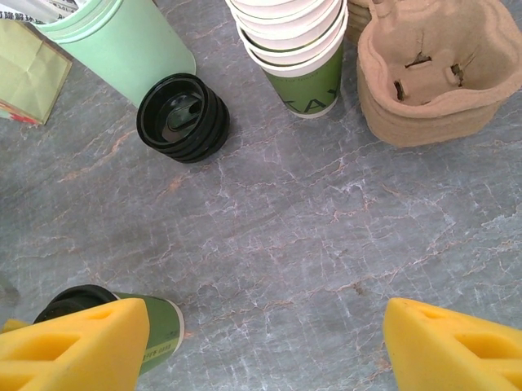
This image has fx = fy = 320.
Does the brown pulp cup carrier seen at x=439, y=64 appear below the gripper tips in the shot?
No.
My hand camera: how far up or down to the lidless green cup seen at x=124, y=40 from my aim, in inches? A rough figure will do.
Up by 3 in.
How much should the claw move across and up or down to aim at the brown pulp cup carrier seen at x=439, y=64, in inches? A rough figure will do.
Right by 6 in, then up by 2 in.
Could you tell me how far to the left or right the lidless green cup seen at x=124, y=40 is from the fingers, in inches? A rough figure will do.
Left by 5 in.
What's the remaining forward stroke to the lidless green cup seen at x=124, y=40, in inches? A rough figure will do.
About 11 in.
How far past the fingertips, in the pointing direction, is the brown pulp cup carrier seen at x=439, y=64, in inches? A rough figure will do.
About 9 in.
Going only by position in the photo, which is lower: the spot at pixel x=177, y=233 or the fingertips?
The fingertips.
